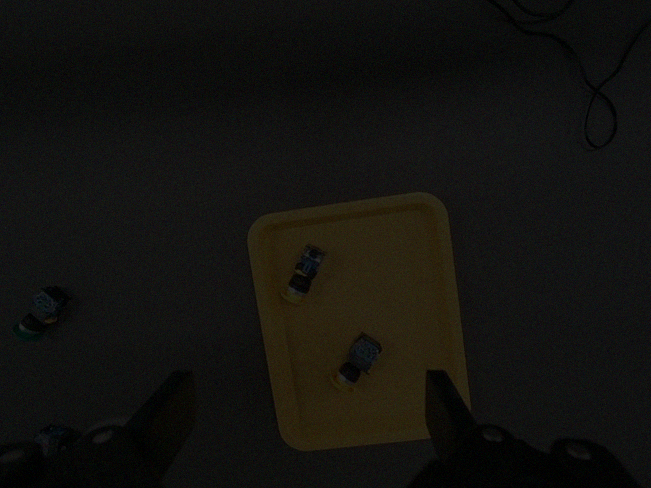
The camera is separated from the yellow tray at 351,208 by 52 centimeters.
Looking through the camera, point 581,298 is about 54 centimeters away.
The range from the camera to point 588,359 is 54 centimeters.
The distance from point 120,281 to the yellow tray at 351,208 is 36 centimeters.
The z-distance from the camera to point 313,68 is 53 centimeters.
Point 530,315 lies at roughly 54 centimeters from the camera.
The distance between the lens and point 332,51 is 53 centimeters.
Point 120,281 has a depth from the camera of 58 centimeters.
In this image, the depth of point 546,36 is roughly 51 centimeters.
